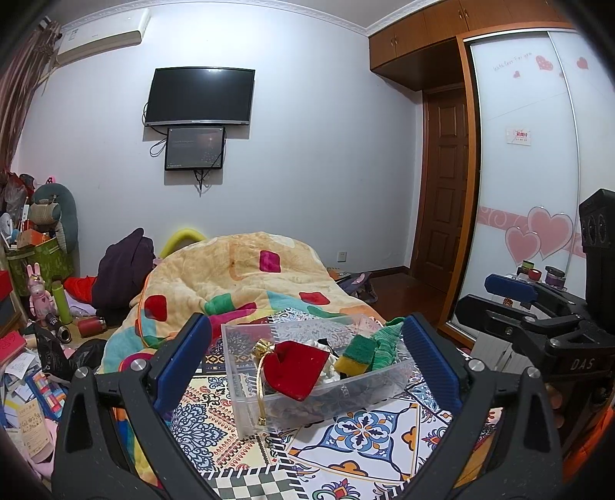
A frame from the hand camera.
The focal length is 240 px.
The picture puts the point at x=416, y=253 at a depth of 7.7 ft.
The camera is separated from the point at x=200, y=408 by 0.8 ft.
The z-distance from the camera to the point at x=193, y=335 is 0.3 ft.
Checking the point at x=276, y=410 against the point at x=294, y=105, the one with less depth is the point at x=276, y=410.
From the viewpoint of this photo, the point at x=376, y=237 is 7.3 ft away.
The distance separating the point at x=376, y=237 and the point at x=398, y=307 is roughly 2.4 ft.
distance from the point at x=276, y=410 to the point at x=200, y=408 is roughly 0.4 ft
